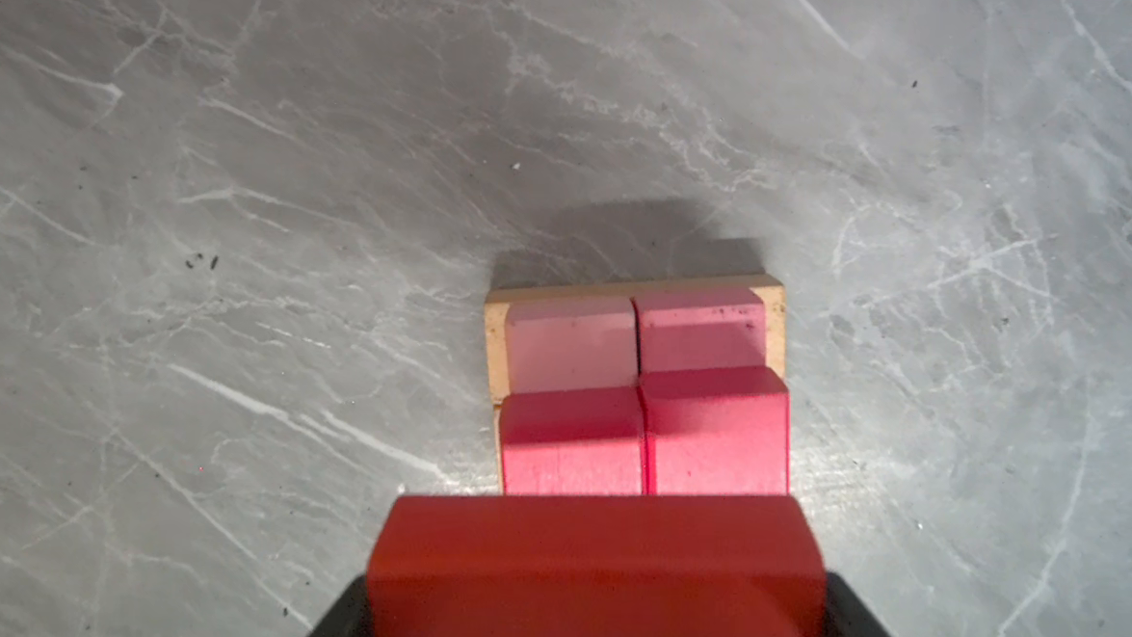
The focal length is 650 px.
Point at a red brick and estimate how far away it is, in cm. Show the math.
Pixel: (566, 621)
Endpoints: (373, 623), (821, 623)
Apparent size = 821 − 373 = 448 px
Real size ≈ 5.9 cm
Distance from the camera = focal length × real size ÷ apparent size = 650 × 5.9 ÷ 448 = 8.6 cm
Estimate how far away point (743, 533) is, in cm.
9.0
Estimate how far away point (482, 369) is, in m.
0.175
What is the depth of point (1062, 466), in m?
0.189
